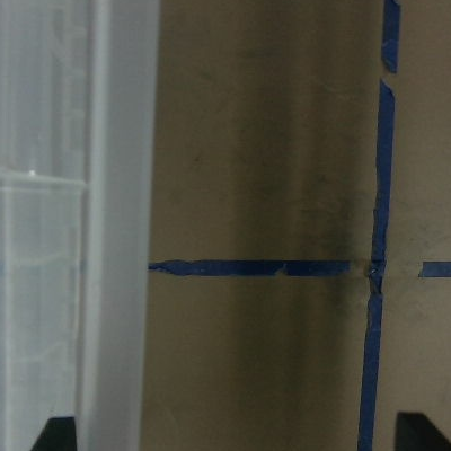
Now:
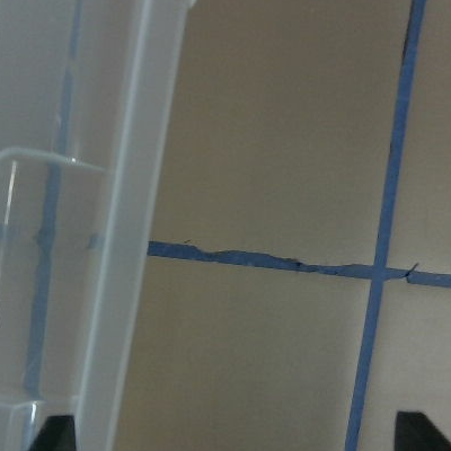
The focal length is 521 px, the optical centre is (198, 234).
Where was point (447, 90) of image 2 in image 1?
out of view
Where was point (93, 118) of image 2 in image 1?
[419, 134]
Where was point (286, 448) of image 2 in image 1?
out of view
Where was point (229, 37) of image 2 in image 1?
out of view
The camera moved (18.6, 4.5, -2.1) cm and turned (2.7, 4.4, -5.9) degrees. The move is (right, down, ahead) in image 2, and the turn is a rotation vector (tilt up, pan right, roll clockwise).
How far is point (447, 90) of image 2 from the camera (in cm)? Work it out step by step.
In image 1: out of view, so can't triangulate
Depth by eye: about 37.7 cm
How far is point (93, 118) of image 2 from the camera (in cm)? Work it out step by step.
In image 1: (419, 134)
Lens distortion: small
Corrected for the turn = (419, 134) rotated by (-2.7, -4.4, 5.9) degrees = (379, 182)
Parallax in x = 379 - 93 = 286 px
Pixels from centre = 379 - 198 = 181 px
Depth = (focal length * move right - pixels from centre * move ahead) / parallax = (521 * 18.6 - 181 * (-2.1)) / 286 = (9690.6 - (-380.1)) / 286 = 10070.7 / 286 = 35.2 cm
